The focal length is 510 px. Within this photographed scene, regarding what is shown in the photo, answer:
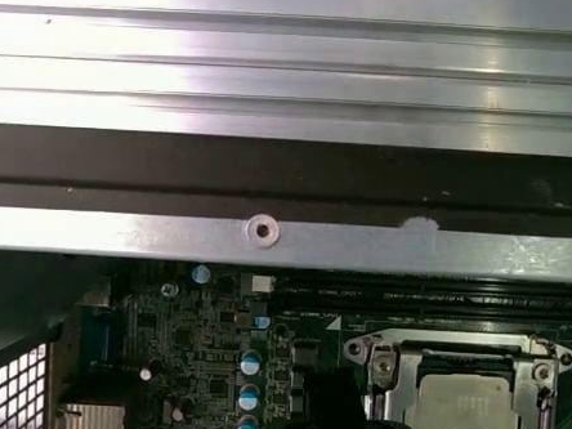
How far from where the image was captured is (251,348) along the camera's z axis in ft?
0.739

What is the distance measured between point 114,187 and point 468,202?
0.051 m

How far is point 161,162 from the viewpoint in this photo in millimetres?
74

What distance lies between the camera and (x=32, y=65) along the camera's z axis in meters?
0.250

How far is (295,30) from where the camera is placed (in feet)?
0.813

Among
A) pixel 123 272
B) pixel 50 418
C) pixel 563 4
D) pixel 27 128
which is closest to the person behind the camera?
pixel 27 128

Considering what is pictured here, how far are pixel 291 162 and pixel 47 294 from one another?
9.6 centimetres

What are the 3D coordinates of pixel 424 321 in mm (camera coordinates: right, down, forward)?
(60, 47, 223)

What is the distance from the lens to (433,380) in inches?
8.54

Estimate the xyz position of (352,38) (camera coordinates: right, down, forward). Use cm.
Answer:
(3.3, -8.7, 24.8)

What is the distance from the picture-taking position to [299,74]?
25.0cm

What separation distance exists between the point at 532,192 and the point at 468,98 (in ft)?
0.636

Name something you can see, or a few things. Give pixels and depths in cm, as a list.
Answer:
- cpu cover (396, 378): 21.9 cm

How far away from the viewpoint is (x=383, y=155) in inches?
2.85

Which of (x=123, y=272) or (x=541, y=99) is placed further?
(x=541, y=99)

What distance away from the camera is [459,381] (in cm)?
21.6

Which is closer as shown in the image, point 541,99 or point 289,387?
point 289,387

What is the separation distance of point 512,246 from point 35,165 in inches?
2.76
